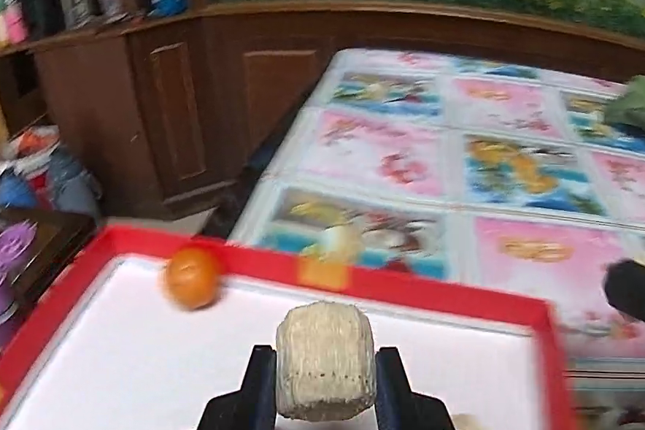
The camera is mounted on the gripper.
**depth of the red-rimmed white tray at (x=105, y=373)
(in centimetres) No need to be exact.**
20 centimetres.

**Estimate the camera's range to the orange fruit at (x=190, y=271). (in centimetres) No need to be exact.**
23 centimetres.

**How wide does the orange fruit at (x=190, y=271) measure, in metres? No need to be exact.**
0.03 metres.

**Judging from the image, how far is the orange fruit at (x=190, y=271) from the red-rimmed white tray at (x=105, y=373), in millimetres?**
70 millimetres.

